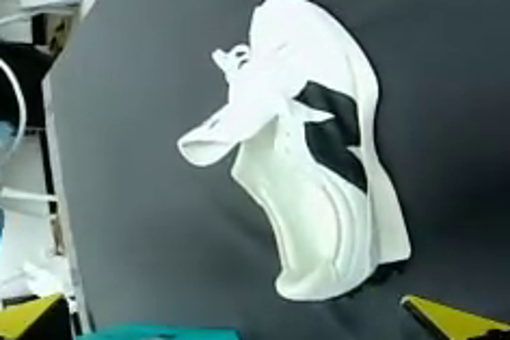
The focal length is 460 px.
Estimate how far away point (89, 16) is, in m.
0.933
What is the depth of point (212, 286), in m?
0.608
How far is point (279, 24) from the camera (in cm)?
42.3
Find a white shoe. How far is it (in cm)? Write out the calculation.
Pixel: (305, 87)
Endpoints: (236, 51), (385, 263)
Size in pixels = √((385 - 236)² + (263 - 51)²) = 259 px
Real size ≈ 23.7 cm
Depth = focal length · real size / size in pixels = 460 · 23.7 / 259 = 42.1 cm
